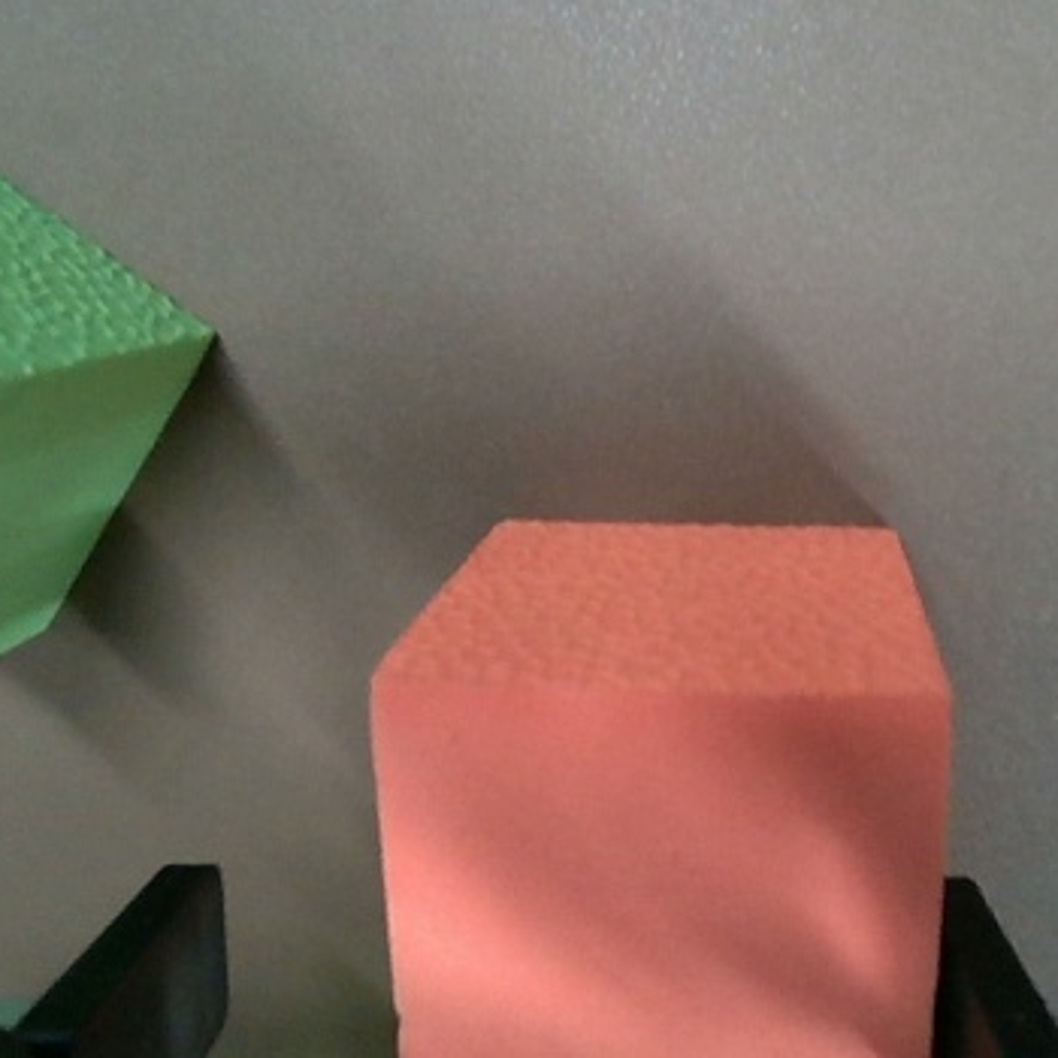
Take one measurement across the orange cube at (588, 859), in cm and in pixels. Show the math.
Real size ~ 5.7 cm
Opposite edges: (382, 856), (944, 866)
Apparent size = sqrt((944 - 382)**2 + (866 - 856)**2) = 562 px
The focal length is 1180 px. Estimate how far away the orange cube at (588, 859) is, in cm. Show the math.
Depth = focal length * real size / apparent size = 1180 * 5.7 / 562 = 12.0 cm
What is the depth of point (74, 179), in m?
0.168
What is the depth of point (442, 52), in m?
0.158
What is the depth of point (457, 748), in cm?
11.7
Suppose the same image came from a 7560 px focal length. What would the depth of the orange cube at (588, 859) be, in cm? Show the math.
Depth = focal length * real size / apparent size = 7560 * 5.7 / 562 = 76.7 cm
